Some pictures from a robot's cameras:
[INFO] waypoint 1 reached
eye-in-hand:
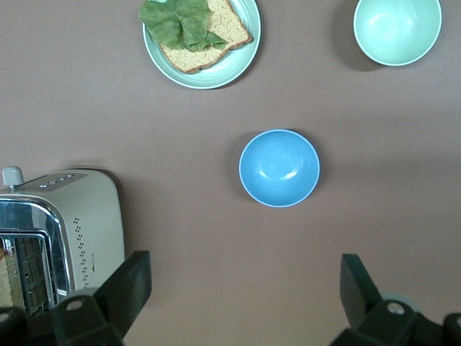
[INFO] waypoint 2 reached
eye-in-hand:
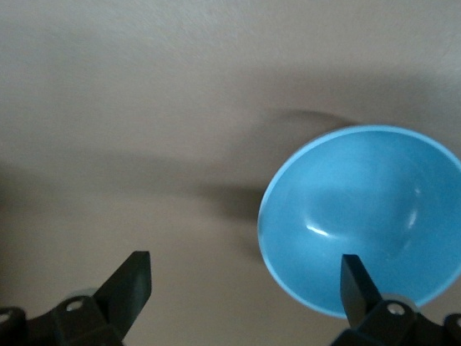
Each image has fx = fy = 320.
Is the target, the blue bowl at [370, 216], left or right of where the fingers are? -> right
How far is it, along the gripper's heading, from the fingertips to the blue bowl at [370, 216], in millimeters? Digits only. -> 90
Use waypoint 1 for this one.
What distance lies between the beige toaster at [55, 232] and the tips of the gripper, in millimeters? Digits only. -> 404
